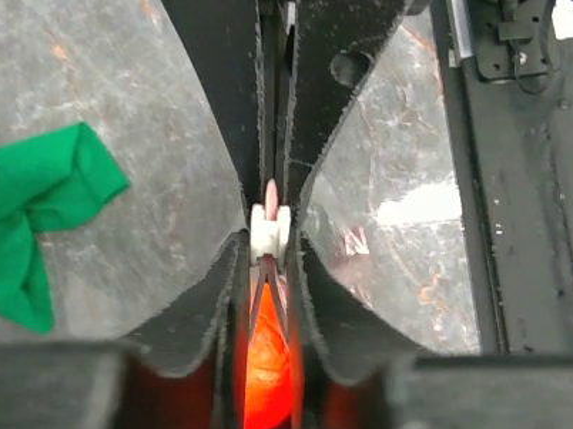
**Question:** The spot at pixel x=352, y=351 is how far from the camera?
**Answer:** The spot at pixel x=352, y=351 sits about 0.07 meters away.

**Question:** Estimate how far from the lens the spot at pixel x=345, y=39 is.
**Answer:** I'd say 0.10 meters.

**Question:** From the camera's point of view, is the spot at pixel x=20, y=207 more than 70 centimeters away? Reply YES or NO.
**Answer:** NO

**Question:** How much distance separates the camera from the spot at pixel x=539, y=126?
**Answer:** The spot at pixel x=539, y=126 sits about 0.47 meters away.

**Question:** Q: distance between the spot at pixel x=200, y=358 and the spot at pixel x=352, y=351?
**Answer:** Just about 0.02 meters.

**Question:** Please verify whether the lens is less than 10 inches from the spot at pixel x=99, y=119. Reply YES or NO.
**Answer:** NO

